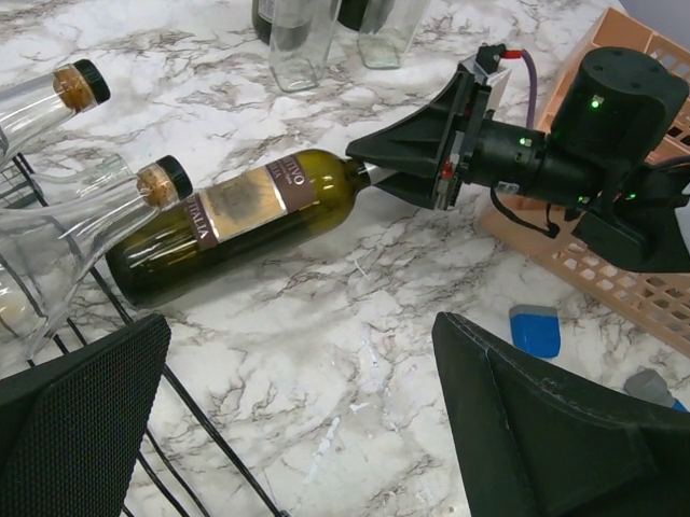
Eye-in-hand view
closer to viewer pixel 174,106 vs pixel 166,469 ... pixel 166,469
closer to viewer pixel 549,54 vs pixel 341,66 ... pixel 341,66
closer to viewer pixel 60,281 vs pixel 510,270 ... pixel 60,281
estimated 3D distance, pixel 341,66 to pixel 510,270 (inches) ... 12.4
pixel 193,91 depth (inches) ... 20.1
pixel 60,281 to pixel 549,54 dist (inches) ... 26.7
